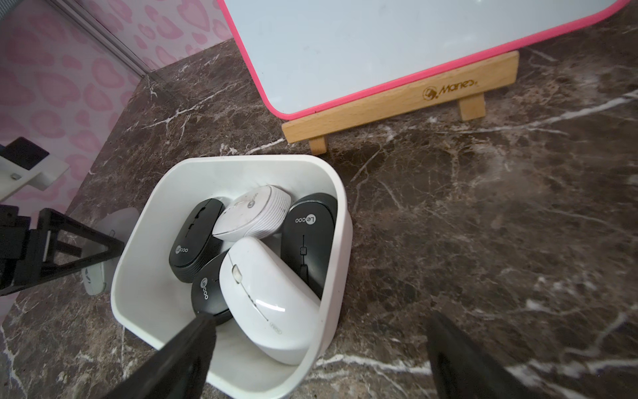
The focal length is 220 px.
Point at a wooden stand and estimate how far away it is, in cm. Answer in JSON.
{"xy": [462, 83], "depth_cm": 17.0}
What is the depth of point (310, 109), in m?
0.23
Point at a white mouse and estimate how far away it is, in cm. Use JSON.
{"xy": [271, 301], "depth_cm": 17.0}
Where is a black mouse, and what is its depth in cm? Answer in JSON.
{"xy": [196, 245], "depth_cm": 25.5}
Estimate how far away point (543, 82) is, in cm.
19.8
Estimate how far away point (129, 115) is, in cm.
58.1
